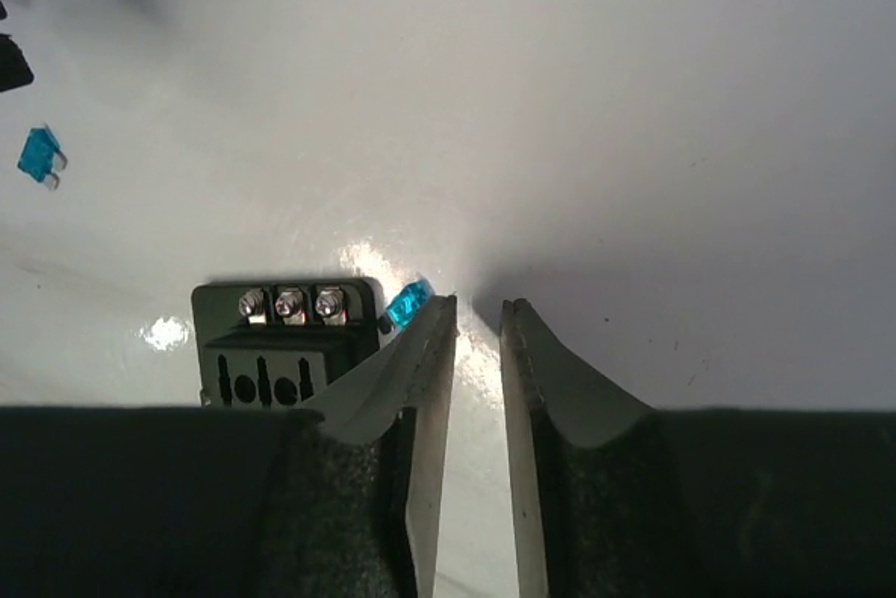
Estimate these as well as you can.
<question>Do you need to move left to be aligned with the blue fuse at 41,159? (yes/no)</question>
<answer>Yes.</answer>
<question>In the direction the gripper is pointing, how far off is the blue fuse at 41,159, in centimetres?</question>
<answer>8.7 centimetres.</answer>
